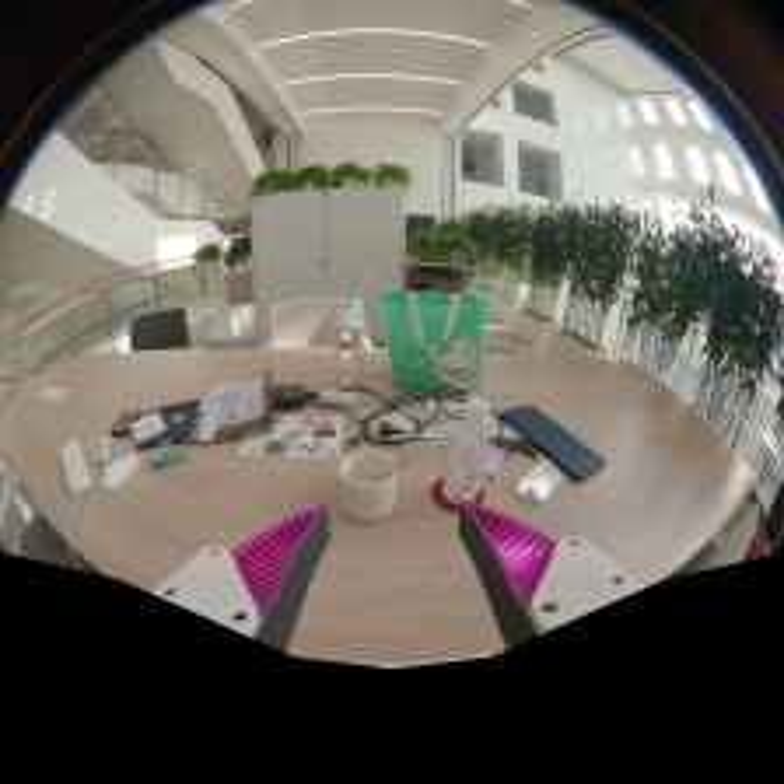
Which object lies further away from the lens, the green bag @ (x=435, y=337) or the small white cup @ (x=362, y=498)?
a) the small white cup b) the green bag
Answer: b)
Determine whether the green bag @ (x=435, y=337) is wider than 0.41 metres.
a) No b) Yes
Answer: a)
